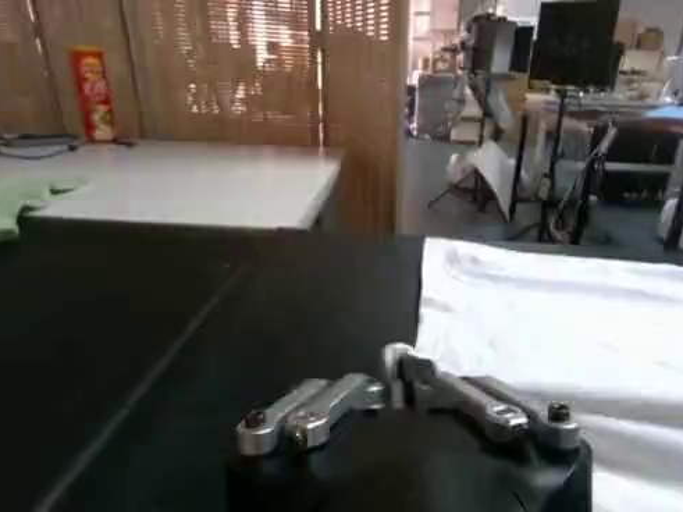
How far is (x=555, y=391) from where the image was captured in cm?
29.2

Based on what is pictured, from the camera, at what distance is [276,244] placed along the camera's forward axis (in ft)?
1.72

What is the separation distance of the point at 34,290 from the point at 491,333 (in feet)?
1.32

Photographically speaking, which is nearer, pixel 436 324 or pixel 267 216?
pixel 436 324

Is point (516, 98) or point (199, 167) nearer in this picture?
point (199, 167)

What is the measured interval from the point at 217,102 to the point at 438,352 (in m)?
1.05

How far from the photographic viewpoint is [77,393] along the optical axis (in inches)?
11.67

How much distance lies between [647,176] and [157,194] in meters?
4.05

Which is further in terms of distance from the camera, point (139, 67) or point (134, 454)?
point (139, 67)

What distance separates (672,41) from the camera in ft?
20.23

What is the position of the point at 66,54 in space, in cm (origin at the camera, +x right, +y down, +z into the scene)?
(-70.3, -51.5, 121.6)

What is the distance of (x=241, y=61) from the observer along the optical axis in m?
1.14

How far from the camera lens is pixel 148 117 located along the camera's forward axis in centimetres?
125.2

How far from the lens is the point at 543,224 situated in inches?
92.71

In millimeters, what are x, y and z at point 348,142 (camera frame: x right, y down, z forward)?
(18, -265, 1077)

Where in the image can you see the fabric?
(623, 334)

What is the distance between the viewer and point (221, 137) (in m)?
1.21

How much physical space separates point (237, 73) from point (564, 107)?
5.437 feet
